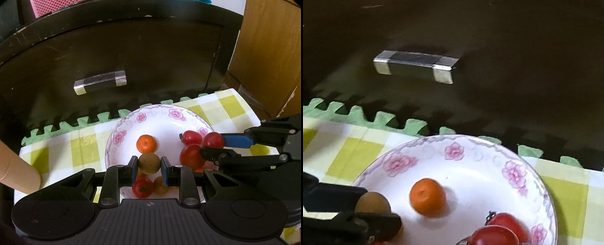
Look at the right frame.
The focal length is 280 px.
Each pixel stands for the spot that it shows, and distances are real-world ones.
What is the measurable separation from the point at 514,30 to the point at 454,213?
0.166 m

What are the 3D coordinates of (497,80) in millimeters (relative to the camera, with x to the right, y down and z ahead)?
(40, -41, 264)

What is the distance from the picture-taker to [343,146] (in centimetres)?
32.7

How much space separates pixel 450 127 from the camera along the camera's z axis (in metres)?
0.329

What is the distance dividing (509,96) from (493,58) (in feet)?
0.138

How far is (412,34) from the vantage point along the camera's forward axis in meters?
0.272

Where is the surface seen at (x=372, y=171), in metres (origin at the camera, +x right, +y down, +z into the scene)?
(-0.077, 0.043, 0.255)

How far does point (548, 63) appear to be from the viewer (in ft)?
0.753

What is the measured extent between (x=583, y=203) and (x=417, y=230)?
0.503ft

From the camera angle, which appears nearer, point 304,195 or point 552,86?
point 304,195

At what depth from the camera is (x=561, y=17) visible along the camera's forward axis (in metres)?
0.200

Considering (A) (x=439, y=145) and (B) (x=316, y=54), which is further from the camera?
(B) (x=316, y=54)

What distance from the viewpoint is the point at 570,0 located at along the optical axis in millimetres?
188

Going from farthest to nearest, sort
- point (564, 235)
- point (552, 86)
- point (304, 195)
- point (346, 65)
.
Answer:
1. point (346, 65)
2. point (552, 86)
3. point (564, 235)
4. point (304, 195)

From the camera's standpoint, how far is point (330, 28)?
12.22 inches

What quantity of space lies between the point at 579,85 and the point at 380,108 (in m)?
0.242

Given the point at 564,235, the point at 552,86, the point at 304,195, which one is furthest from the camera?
the point at 552,86

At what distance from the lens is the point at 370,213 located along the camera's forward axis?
153 millimetres

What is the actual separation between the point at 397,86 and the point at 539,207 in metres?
0.209

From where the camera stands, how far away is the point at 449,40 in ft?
0.850

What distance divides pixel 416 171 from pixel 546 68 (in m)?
0.153

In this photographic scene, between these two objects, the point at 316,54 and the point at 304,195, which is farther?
the point at 316,54

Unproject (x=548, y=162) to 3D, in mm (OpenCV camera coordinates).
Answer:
(94, 39, 269)
